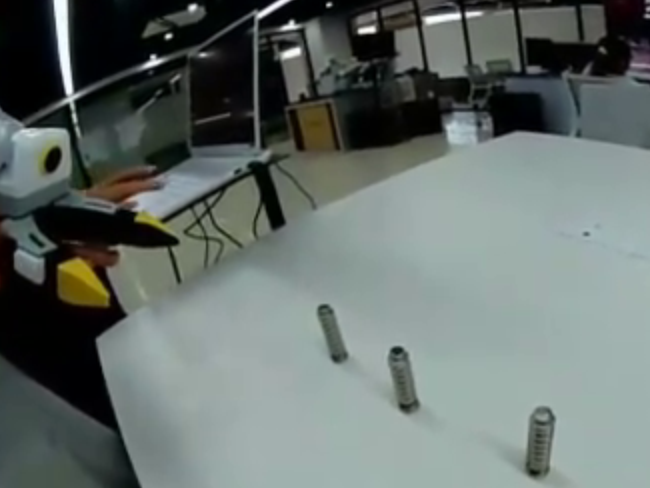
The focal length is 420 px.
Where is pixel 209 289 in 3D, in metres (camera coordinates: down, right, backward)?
(0.062, -0.179, -0.634)

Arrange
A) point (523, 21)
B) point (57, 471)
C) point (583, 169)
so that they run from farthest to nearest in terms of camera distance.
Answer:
point (523, 21)
point (583, 169)
point (57, 471)

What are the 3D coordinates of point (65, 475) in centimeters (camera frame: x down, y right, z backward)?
(17.7, -24.1, -28.1)

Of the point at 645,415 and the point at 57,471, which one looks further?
the point at 57,471

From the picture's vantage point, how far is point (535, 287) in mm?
412

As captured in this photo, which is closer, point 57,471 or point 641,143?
point 57,471

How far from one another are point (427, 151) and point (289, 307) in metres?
4.18

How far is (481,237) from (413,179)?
1.150ft

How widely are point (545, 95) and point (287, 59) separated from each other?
3.72 meters

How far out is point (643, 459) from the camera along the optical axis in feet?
0.63

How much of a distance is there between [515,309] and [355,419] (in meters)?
0.20

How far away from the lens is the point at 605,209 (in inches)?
21.80

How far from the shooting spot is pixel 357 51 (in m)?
4.98

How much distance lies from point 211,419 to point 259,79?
49.6cm

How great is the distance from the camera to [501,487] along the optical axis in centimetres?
21.7

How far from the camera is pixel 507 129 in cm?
441.9

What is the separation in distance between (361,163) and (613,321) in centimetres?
429.6

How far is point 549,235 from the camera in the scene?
512mm

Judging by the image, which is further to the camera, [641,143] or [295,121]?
[295,121]

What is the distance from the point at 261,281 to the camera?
0.60 meters

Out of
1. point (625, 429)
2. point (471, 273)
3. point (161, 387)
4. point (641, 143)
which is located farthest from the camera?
point (641, 143)

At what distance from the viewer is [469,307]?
1.347ft

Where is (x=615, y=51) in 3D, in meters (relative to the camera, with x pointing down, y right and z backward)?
(-1.217, 1.507, -1.817)
